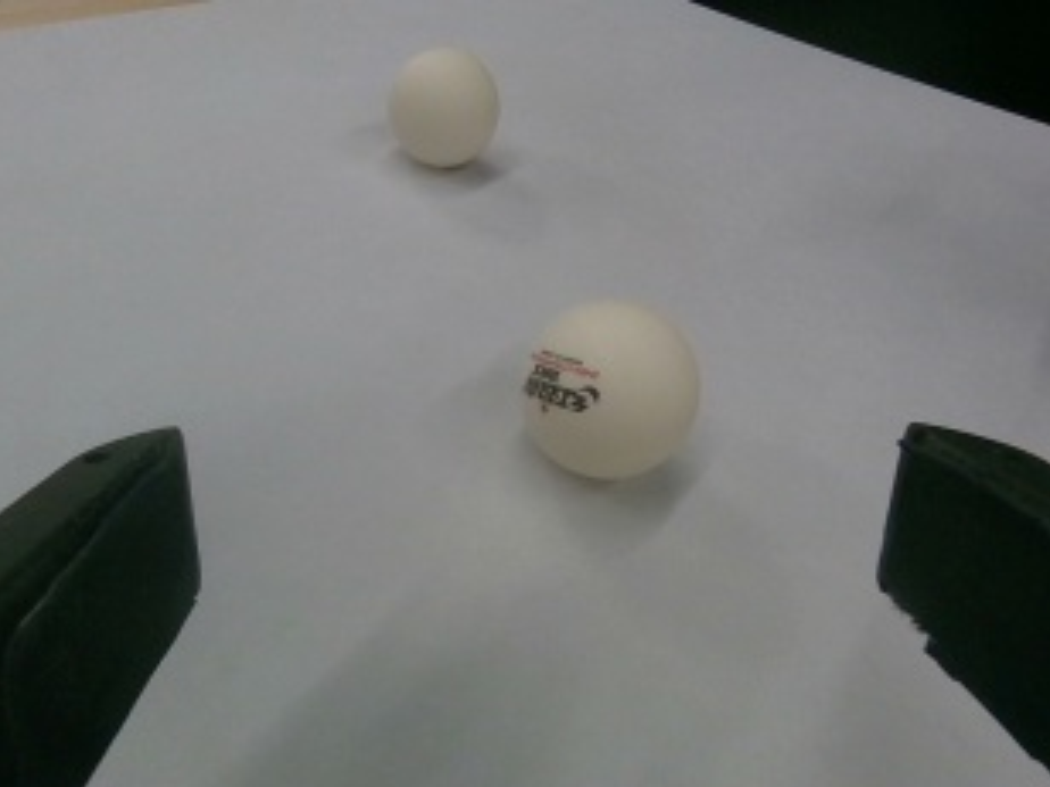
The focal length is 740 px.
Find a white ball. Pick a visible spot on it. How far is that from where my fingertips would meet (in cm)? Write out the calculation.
Where the fingertips would meet: at (527, 458), depth: about 11.4 cm
White ball: at (611, 383), depth: about 15.0 cm
Ahead = object depth - fingertip depth = 15.0 - 11.4 = 3.6 cm
Right of the fingertips: about 2.0 cm
Down from the fingertips: about -1.3 cm
Straight-line distance = sqrt(ahead^2 + right^2 + down^2) = sqrt(3.6^2 + 2.0^2 + (-1.3)^2) = 4.3 cm
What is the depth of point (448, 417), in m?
0.185
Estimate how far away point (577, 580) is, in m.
0.156
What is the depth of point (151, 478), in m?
0.077
